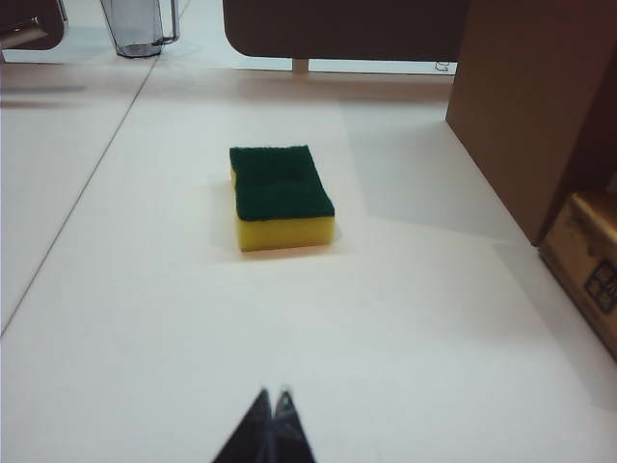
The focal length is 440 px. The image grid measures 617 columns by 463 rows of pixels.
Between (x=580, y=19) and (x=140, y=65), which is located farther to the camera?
(x=140, y=65)

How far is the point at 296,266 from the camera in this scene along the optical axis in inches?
11.99

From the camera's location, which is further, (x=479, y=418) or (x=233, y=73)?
(x=233, y=73)

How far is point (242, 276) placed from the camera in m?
0.295

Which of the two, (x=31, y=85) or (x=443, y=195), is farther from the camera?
(x=31, y=85)

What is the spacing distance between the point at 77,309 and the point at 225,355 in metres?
0.097

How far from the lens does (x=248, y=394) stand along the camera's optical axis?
0.227 m

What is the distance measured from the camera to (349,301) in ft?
0.925

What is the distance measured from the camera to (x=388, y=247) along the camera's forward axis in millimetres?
327

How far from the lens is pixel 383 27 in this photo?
58.5 cm

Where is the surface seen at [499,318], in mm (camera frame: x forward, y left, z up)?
(278, -116, -55)

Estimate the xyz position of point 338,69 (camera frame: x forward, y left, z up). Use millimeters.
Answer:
(638, -32, 237)

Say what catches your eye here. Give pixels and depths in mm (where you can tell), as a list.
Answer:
- yellow sponge (281, 198): 321 mm
- upright brown cardboard box (535, 107): 331 mm
- clear glass cup (141, 25)

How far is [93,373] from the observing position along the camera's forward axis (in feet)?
0.759

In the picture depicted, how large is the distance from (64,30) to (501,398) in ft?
2.058

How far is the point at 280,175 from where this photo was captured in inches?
13.83

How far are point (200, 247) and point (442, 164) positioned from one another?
0.829 feet

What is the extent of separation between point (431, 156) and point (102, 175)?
1.017ft
